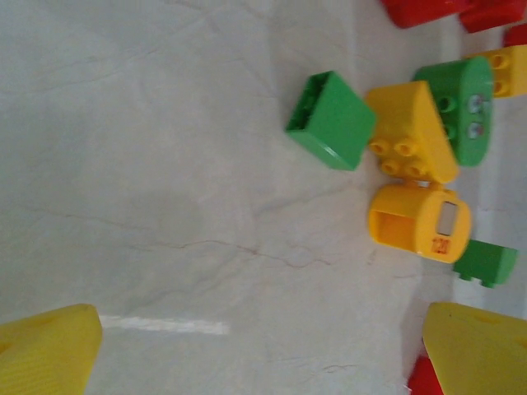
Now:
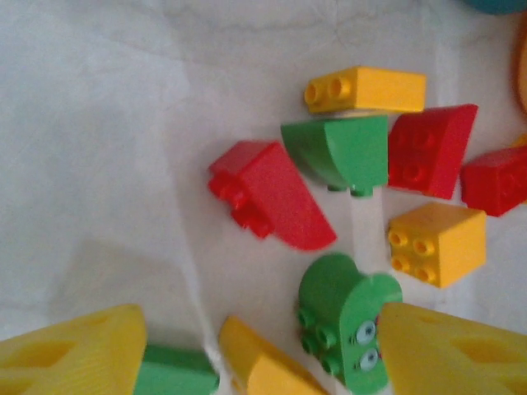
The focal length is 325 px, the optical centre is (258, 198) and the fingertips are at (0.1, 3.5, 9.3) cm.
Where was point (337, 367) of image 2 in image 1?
[453, 132]
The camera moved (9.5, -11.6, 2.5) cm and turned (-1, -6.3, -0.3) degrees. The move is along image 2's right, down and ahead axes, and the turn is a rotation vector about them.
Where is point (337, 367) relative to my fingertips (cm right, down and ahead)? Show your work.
In image 1: (453, 132)
Lens distortion: small
Corrected for the turn = (453, 132) rotated by (1, 6.3, 0.3) degrees = (507, 122)
Disparity in y = 122 − 367 = -245 px
Pixels from centre = 122 − 198 = -76 px
Depth = (focal length × move down − pixels from centre × move ahead) / disparity = (325 × (-11.6) − (-76) × 2.5) / (-245) = (-3770 − (-190)) / (-245) = -3580 / (-245) = 14.6 cm
Right of the camera = (x − centre x) × depth / focal length = (337 − 258) × 14.6 / 325 = 3.5 cm
Down from the camera = (y − centre y) × depth / focal length = (367 − 198) × 14.6 / 325 = 7.6 cm
Offset = (right, down, depth) − fingertips = (3.5, 7.6, 14.6) − (0.1, 3.5, 9.3) = (3.4, 4.1, 5.3) cm
Between the fingers? no
